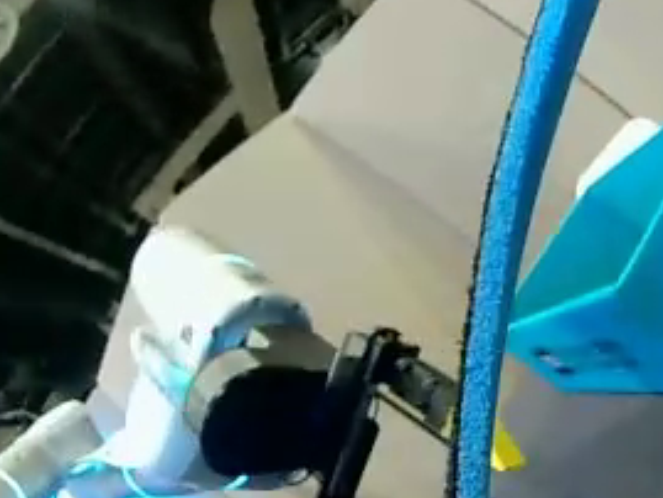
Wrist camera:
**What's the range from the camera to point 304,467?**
About 11.4in.

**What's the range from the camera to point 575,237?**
About 28.6in.

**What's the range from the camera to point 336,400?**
About 10.8in.

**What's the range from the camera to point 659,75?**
About 65.4in.

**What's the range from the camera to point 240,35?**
About 194.2in.

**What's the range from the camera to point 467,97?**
About 76.2in.

